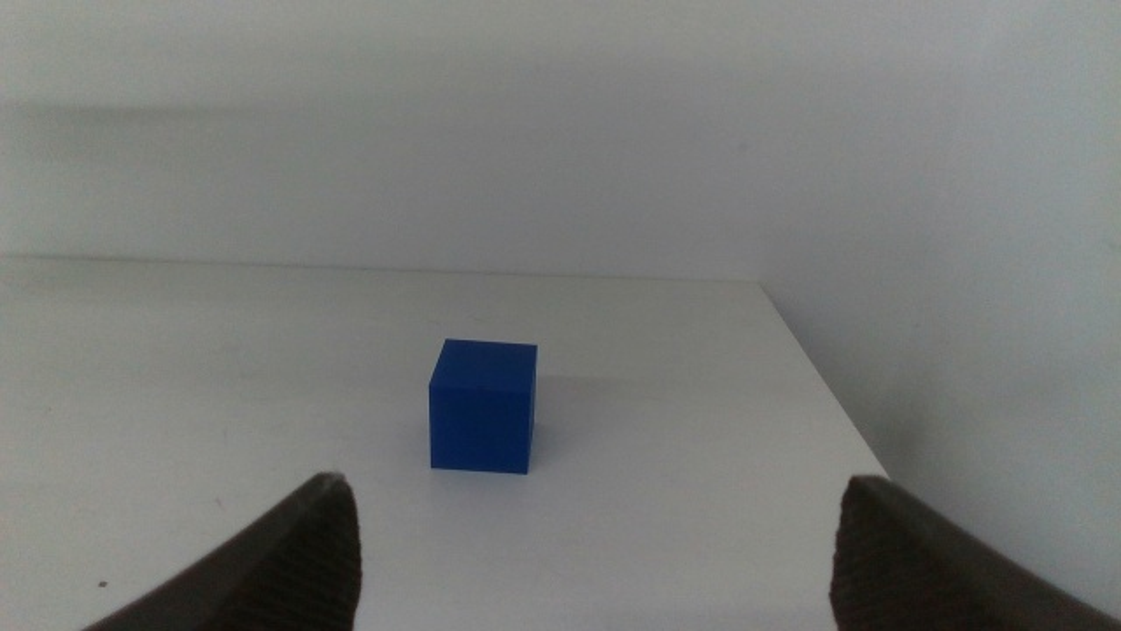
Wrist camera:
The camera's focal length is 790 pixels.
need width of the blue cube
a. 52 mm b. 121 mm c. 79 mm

a. 52 mm

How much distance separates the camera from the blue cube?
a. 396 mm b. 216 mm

a. 396 mm

